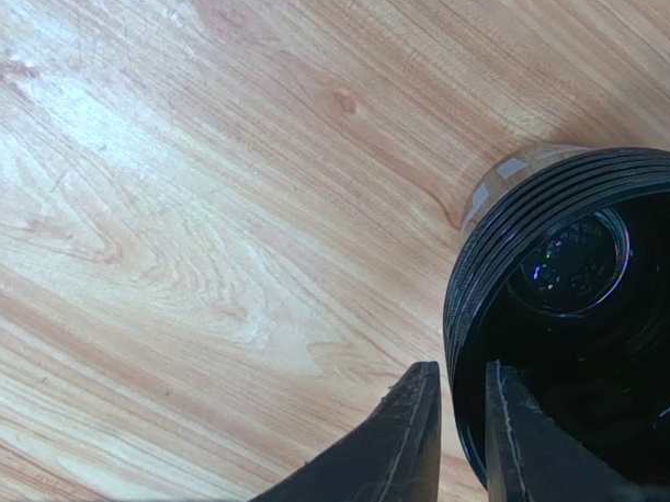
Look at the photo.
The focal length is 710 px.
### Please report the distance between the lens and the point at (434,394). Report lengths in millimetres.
125 mm

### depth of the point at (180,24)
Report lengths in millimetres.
253 mm

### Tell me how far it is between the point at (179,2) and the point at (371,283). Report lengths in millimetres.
116 mm

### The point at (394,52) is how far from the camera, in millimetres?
249 mm

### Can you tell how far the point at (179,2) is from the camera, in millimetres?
251 mm

